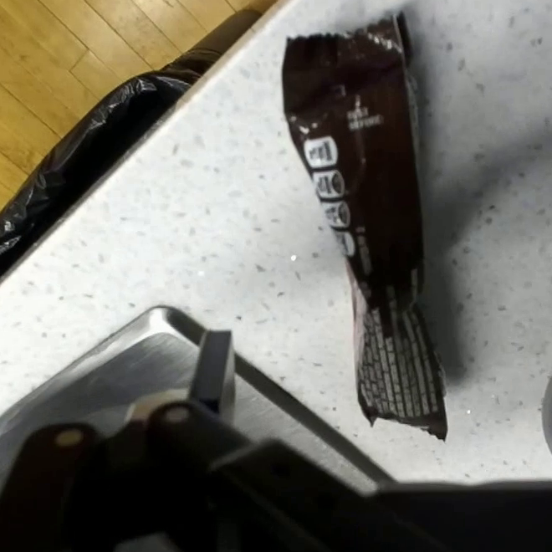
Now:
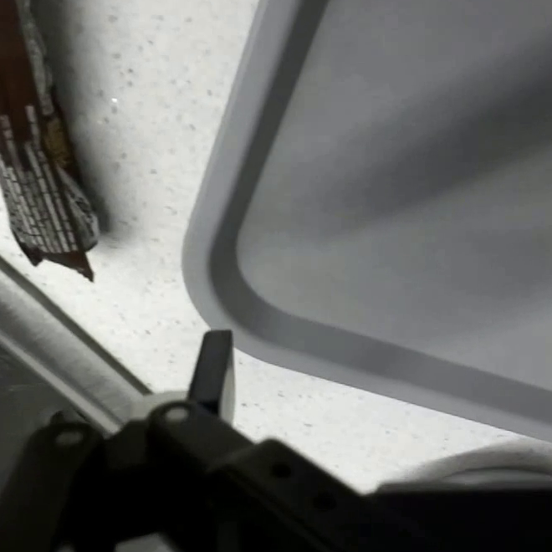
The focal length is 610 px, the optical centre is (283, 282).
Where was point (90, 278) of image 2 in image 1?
[440, 434]
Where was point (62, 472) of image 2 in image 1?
on the gripper
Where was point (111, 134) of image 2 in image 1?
[458, 274]
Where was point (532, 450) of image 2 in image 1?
out of view
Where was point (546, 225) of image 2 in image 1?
out of view
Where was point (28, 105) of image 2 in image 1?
[413, 269]
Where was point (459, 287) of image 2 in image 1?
out of view
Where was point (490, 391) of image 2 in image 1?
out of view
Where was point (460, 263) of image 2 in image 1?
out of view
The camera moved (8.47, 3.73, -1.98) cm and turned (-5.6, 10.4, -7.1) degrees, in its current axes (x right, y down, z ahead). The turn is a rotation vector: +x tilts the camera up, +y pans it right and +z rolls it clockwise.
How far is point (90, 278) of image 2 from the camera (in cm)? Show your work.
In image 1: (440, 434)
Lens distortion: small
With the camera's turn undone = (440, 434) rotated by (5.6, -10.4, 7.1) degrees = (309, 379)
Shift in x = 309 - 90 = 219 px
Pixels from centre = 309 - 283 = 26 px
Depth = (focal length * move right - pixels from centre * move ahead) / shift = (610 * 8.47 - 26 * (-1.98)) / 219 = (5166.7 - (-51.48)) / 219 = 5218.18 / 219 = 23.8 cm
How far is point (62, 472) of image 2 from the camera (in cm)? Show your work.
In image 1: it moves with the camera, so can't triangulate
Depth by eye ~ 9.7 cm
